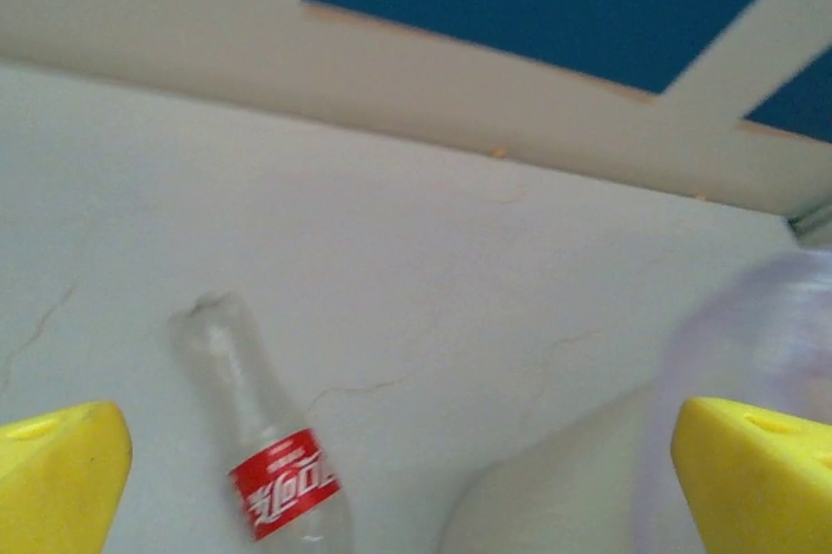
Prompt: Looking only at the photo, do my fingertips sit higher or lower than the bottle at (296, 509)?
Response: Higher.

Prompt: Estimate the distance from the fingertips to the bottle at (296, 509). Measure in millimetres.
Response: 275 mm.

